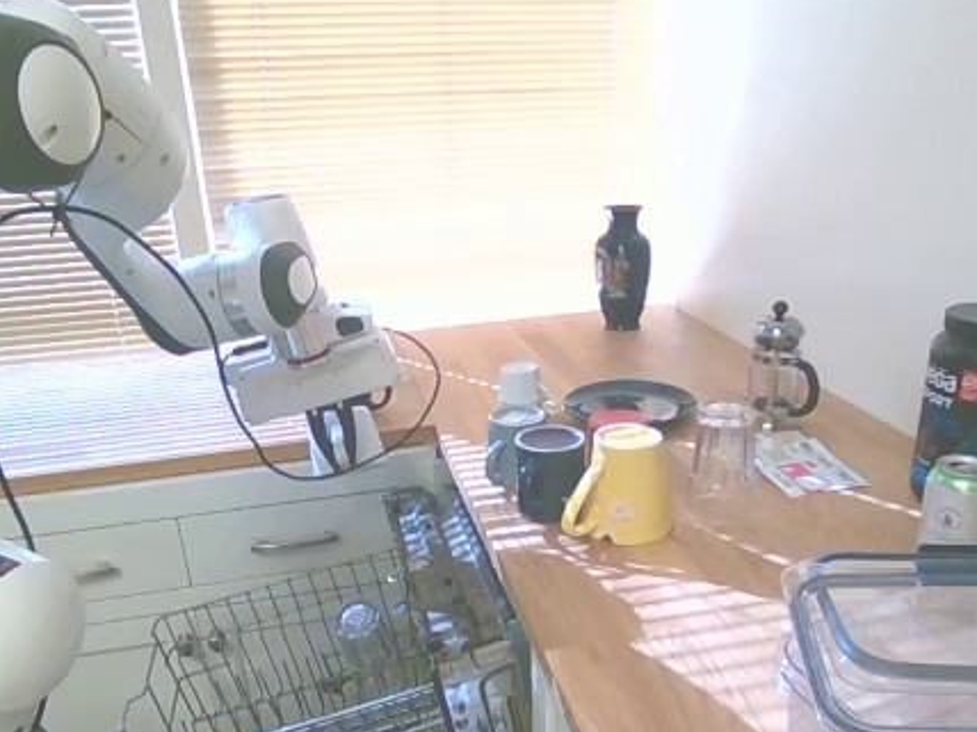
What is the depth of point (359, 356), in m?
1.07
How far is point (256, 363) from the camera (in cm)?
105.7
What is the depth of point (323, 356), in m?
1.06
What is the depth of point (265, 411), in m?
1.08
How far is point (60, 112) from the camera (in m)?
0.54
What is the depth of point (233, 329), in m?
0.93
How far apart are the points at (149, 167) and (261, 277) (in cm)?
20.2
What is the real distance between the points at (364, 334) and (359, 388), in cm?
7.3
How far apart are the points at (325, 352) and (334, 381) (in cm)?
4.1
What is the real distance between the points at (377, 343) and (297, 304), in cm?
14.8
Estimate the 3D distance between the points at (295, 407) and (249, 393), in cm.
5.6
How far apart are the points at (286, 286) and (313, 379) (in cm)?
18.0
